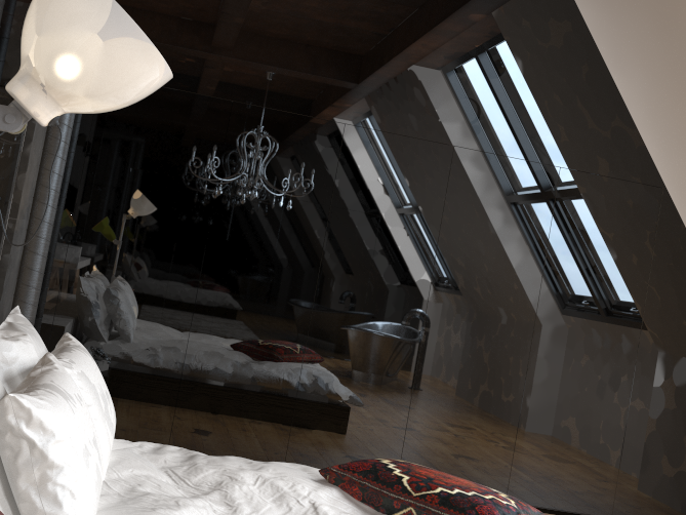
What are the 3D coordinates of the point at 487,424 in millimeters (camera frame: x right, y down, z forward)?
(833, 963, 5431)

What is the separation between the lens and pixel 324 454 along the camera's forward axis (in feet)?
17.2

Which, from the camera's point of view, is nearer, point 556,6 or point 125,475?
point 125,475

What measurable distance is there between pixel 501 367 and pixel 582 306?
24.2 inches

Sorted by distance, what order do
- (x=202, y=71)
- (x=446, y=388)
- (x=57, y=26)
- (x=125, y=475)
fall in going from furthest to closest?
(x=446, y=388), (x=202, y=71), (x=125, y=475), (x=57, y=26)

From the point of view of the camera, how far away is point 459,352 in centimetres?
539

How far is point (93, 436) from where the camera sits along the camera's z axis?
238 centimetres

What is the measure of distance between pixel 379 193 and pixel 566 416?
1718mm

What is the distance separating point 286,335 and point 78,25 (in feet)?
12.8

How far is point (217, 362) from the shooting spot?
5098mm

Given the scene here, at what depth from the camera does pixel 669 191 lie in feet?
18.5

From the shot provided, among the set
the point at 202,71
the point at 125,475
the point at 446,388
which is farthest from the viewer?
the point at 446,388

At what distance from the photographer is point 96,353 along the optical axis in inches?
195

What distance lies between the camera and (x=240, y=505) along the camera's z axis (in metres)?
2.86

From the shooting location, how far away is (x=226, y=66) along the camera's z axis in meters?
5.07

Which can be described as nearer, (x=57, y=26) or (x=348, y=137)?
(x=57, y=26)

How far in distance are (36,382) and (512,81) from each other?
152 inches

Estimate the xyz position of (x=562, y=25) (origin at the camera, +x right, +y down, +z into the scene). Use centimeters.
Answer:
(131, -139, 548)

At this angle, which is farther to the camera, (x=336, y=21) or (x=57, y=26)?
(x=336, y=21)

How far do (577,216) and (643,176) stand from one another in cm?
48

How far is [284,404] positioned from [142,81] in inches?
154

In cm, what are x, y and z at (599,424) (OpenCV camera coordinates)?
(151, 98, 557)

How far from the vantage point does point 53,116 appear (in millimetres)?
1454
